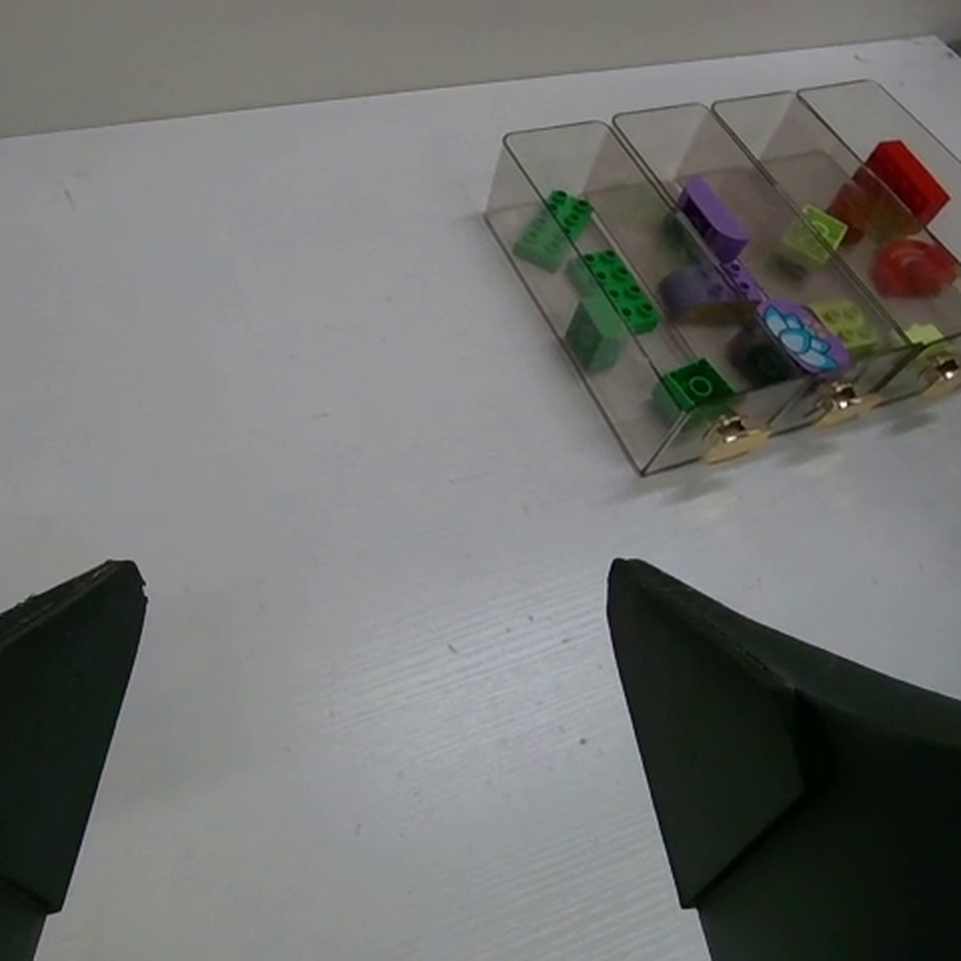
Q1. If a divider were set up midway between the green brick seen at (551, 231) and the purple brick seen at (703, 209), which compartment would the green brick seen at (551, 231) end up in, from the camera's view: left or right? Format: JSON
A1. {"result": "left"}

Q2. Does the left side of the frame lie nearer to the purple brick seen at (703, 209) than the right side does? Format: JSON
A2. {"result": "no"}

